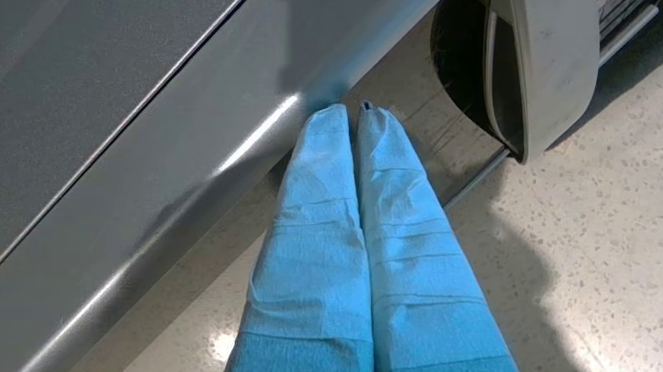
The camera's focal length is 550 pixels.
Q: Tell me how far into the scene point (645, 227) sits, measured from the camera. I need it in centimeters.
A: 35.1
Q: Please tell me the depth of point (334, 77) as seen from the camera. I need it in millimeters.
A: 118
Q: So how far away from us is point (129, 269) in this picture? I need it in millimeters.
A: 126
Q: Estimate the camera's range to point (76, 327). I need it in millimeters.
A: 128
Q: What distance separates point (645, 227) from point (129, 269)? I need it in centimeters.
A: 33.0
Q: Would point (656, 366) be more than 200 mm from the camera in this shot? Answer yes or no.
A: yes
